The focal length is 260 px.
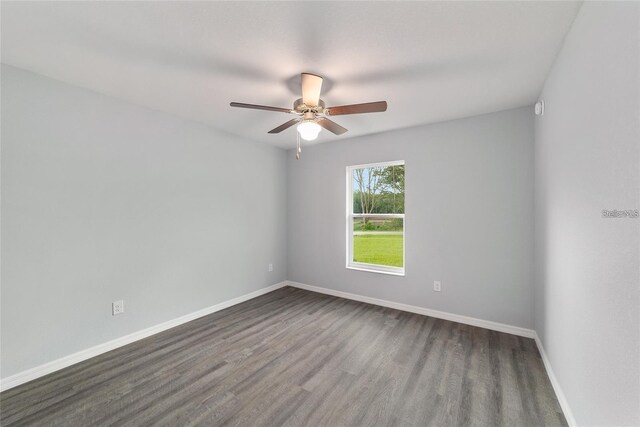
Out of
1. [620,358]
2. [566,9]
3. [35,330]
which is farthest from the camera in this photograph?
[35,330]

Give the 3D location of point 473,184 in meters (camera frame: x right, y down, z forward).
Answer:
(1.83, -0.35, 3.10)

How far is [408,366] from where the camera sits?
7.48 ft

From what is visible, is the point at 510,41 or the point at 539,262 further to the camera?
the point at 539,262

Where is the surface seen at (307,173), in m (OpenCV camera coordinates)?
(-0.22, -0.69, 4.48)

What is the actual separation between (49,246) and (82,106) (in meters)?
1.29

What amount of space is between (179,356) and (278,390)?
1.12 meters

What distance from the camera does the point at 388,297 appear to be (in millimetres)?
3697

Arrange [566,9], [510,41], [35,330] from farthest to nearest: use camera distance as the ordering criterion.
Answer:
[35,330], [510,41], [566,9]

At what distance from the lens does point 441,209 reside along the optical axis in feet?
10.8

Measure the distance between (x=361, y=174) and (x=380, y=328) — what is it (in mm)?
2236

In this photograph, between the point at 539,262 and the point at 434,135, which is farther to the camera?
the point at 434,135

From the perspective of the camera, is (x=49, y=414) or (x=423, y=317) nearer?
(x=49, y=414)

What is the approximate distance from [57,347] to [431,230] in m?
3.99

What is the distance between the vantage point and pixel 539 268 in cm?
257

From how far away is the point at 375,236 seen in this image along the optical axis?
13.1ft

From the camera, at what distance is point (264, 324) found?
10.3 feet

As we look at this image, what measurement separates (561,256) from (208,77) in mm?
3055

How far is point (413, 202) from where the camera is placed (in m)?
3.50

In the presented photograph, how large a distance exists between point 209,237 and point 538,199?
12.4 feet

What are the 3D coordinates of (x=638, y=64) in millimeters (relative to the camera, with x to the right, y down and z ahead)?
(1143, -535, 934)

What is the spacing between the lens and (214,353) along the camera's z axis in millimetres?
2512

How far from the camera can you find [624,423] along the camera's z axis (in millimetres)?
1029
